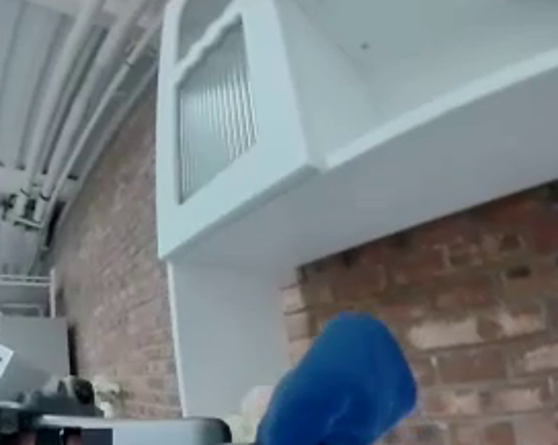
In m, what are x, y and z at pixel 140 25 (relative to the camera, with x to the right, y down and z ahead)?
(-0.686, -1.011, 1.419)

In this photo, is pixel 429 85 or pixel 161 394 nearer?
pixel 429 85

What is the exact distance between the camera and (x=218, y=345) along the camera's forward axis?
464mm

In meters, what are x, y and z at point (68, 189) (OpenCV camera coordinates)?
(-1.961, -0.371, 2.649)

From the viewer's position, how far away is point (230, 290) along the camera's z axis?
52.7 centimetres

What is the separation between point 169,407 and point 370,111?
1121 millimetres

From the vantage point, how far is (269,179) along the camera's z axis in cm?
31.5

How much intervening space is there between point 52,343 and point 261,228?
2318mm

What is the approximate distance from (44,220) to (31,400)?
333.8cm

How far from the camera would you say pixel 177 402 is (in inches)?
37.04

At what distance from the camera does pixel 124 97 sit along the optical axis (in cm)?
181.8

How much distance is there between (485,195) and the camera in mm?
375

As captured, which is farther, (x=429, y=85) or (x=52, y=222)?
(x=52, y=222)

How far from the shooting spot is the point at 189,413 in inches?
15.04

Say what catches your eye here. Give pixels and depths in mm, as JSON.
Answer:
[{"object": "cloth", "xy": [321, 400], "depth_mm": 92}]

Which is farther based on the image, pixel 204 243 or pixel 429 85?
pixel 429 85

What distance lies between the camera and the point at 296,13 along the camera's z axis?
16.56 inches

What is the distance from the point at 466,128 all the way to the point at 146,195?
134.1 centimetres
